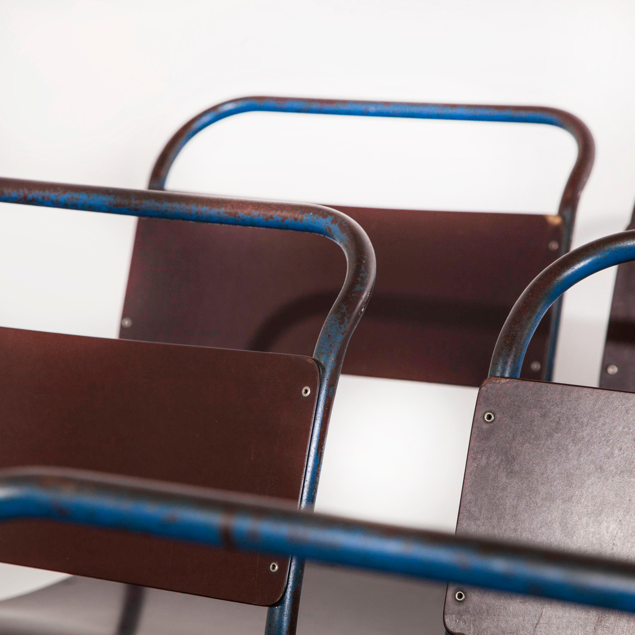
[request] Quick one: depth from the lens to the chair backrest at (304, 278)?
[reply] 98.9cm.
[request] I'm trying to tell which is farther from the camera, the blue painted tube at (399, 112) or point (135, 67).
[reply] Point (135, 67).
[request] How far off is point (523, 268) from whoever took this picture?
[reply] 93.6cm.
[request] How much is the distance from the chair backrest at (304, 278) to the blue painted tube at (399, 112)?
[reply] 17.6cm.
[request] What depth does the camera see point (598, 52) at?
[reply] 110.5cm.
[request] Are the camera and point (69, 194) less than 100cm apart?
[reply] Yes.
